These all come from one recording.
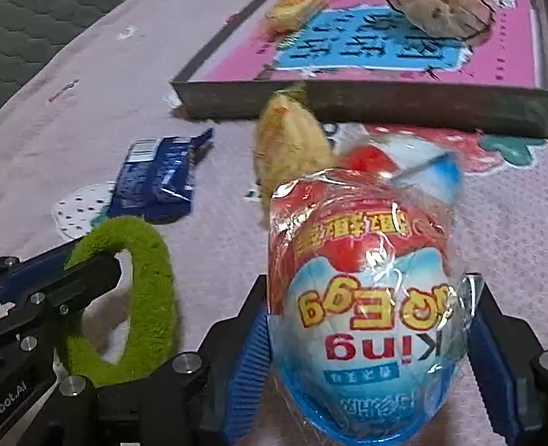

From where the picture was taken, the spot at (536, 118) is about 8 inches away.
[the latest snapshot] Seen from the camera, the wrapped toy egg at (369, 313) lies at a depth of 3 inches.
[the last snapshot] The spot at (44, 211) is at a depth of 12 inches.
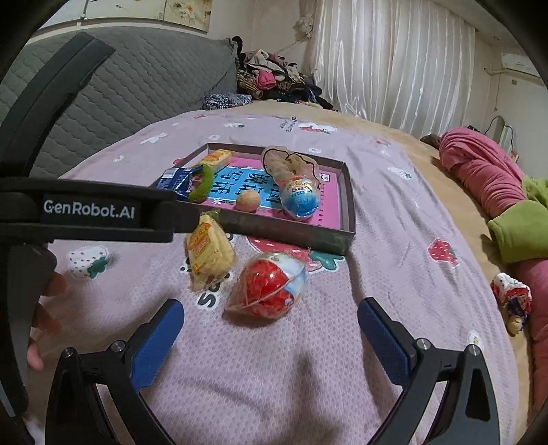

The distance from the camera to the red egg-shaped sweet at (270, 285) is 6 inches.
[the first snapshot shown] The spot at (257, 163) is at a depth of 10 inches.
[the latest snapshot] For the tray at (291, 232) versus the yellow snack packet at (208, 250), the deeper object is the tray.
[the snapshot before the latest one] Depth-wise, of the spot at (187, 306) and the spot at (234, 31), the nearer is the spot at (187, 306).
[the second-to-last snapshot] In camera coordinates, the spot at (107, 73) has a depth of 18 inches.
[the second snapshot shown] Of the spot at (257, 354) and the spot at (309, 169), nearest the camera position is the spot at (257, 354).
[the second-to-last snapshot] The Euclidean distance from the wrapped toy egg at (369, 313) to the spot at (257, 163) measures 7 inches.
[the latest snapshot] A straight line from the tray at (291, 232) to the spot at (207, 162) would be 9 inches long.
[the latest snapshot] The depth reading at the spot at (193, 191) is 12 inches.
